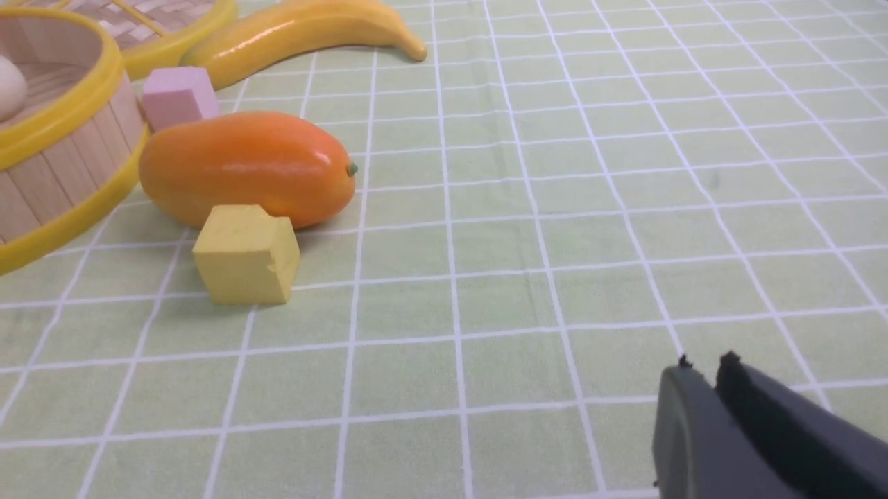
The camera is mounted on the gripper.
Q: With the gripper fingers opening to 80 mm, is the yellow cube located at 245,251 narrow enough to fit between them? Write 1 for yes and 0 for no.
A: 1
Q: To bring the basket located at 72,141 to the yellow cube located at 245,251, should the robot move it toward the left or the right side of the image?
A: Right
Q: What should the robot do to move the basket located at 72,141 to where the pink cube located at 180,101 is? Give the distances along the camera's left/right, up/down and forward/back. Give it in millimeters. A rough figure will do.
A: 28 mm to the right, 39 mm up and 70 mm forward
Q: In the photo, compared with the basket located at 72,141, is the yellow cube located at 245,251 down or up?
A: Down
